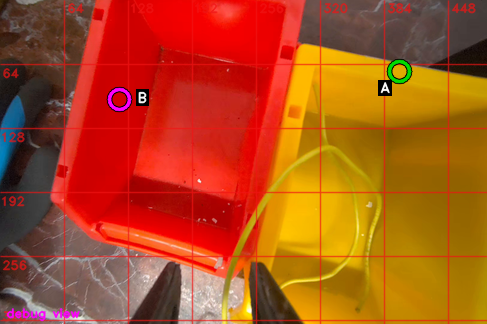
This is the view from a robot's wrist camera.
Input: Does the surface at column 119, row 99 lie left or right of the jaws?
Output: left
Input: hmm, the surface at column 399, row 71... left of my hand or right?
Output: right
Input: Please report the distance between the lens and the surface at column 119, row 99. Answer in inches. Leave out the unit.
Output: 5.9
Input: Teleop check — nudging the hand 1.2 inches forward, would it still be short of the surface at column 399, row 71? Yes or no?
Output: Yes
